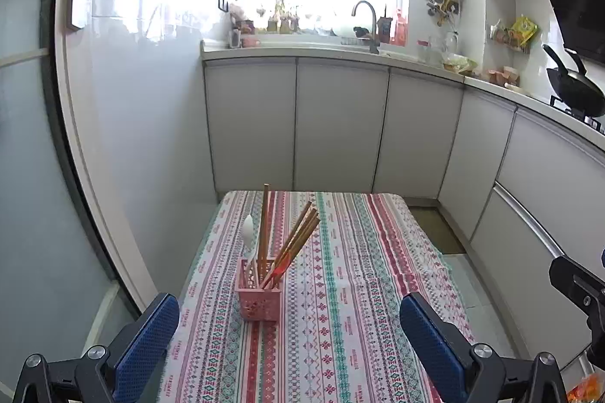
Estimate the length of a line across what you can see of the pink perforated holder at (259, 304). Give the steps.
True size: about 7.4 cm
Opposite edges: (235, 288), (281, 292)
Size in pixels = sqrt((281 - 235)^2 + (292 - 288)^2) = 46 px
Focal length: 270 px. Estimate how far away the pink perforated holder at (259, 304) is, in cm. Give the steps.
Distance = focal length * true size / size in pixels = 270 * 7.4 / 46 = 43.4 cm
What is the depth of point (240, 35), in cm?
117.5
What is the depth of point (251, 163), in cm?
123.7
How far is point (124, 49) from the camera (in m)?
0.43
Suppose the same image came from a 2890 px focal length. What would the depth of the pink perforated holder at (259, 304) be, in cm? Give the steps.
Distance = focal length * true size / size in pixels = 2890 * 7.4 / 46 = 464.9 cm
